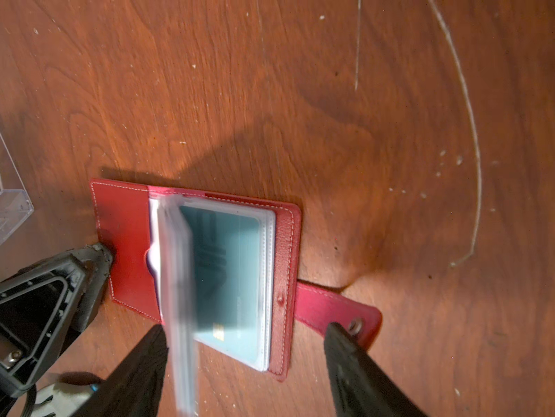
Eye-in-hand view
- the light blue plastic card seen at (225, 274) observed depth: 14.3 cm
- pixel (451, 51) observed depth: 9.4 cm
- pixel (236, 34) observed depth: 11.3 cm
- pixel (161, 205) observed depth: 14.4 cm
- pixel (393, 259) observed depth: 11.7 cm
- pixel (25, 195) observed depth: 20.8 cm
